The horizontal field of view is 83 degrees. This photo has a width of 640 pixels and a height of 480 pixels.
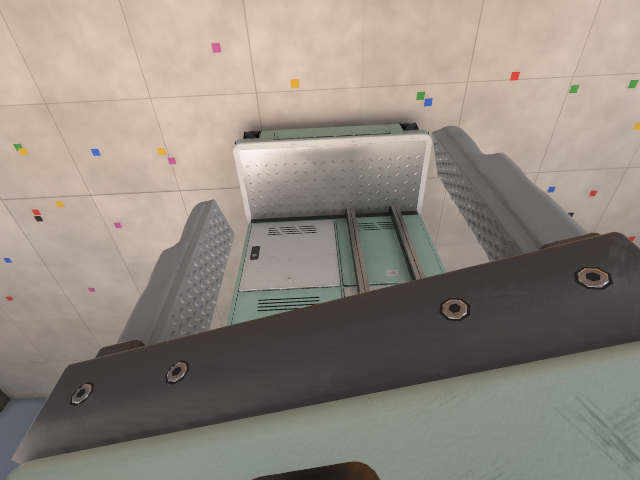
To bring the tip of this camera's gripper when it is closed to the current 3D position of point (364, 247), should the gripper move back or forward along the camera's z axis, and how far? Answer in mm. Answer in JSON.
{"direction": "forward", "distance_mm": 877}

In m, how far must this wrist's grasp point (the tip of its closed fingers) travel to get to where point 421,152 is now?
0.98

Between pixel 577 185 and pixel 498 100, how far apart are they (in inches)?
19.46

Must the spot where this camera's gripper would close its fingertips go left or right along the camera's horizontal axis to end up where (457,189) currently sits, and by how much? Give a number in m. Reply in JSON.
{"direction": "right", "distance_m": 0.043}

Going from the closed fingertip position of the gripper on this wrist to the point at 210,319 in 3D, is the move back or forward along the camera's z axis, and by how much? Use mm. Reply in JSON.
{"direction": "back", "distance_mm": 29}

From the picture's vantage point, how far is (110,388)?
69 mm

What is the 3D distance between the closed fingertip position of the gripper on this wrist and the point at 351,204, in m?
1.02

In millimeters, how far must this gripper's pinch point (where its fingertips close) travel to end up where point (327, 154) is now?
930

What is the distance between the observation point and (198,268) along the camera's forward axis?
12.5 cm

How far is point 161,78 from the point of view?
1.06 meters

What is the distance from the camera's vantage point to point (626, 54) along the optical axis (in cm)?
106.2

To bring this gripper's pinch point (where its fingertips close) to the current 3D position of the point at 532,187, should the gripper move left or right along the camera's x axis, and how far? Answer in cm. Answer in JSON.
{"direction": "right", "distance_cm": 5.4}

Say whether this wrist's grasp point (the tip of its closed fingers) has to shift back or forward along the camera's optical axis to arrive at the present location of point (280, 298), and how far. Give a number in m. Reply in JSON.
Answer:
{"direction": "forward", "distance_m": 0.734}

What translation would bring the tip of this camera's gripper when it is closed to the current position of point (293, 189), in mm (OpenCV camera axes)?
(-84, -134, 969)

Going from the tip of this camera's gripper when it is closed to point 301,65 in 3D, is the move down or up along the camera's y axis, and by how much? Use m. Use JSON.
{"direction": "up", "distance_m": 0.486}

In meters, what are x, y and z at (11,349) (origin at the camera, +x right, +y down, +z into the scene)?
(-1.543, 0.548, 1.810)

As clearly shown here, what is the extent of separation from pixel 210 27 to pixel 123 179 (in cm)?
59.8

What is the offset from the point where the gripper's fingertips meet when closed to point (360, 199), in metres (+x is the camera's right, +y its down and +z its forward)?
(0.127, -0.107, 0.999)

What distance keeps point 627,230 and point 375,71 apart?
1.24 metres

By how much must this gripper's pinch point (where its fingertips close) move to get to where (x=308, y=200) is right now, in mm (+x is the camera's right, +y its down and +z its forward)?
(-38, -103, 995)
